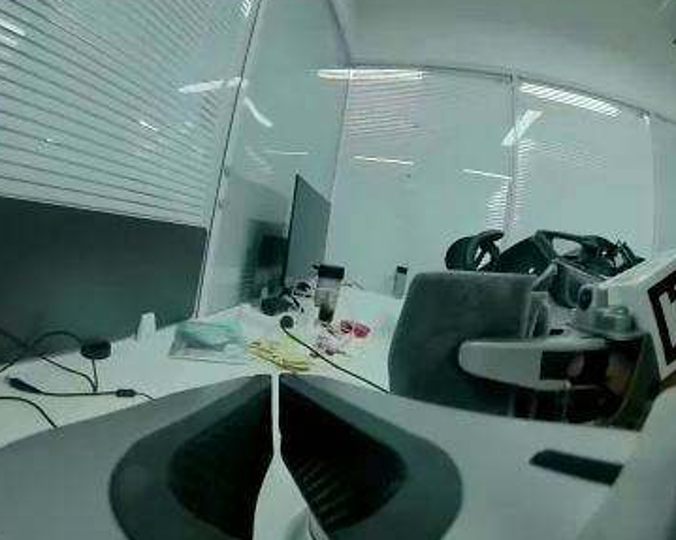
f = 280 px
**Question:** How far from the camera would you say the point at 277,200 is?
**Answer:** 1.128 m

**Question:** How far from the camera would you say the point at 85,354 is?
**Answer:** 0.361 m

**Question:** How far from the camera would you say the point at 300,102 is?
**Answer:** 1.145 m

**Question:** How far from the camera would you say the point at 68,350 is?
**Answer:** 0.339 m

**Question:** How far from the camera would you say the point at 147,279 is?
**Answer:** 0.491 m

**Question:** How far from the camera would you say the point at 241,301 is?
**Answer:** 0.977 m

